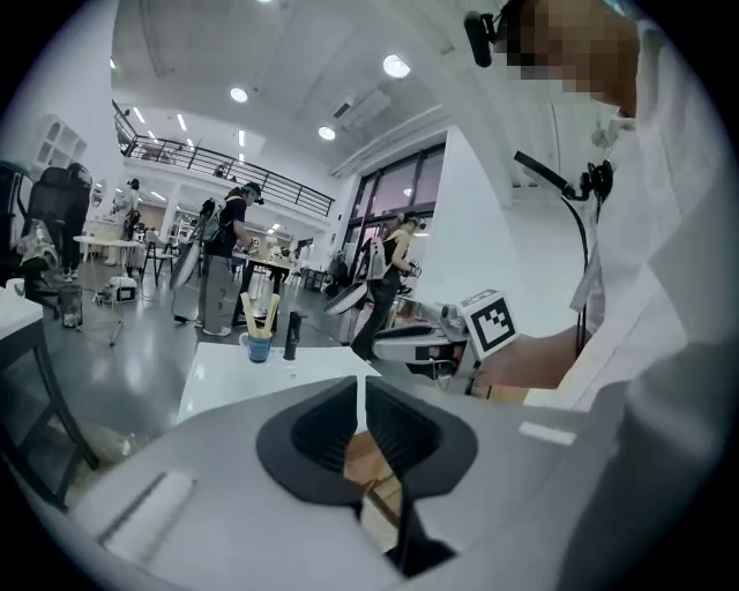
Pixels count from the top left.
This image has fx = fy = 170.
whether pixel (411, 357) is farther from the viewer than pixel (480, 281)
No
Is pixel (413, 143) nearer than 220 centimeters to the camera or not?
No
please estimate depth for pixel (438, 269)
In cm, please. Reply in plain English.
Measured from the camera, pixel (438, 269) is 276 centimeters away.
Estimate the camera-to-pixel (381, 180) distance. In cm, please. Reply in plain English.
The distance from the camera to pixel (381, 180) is 498 centimeters.
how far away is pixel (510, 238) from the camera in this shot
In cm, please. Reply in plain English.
The camera is separated from pixel (510, 238) by 194 centimeters.
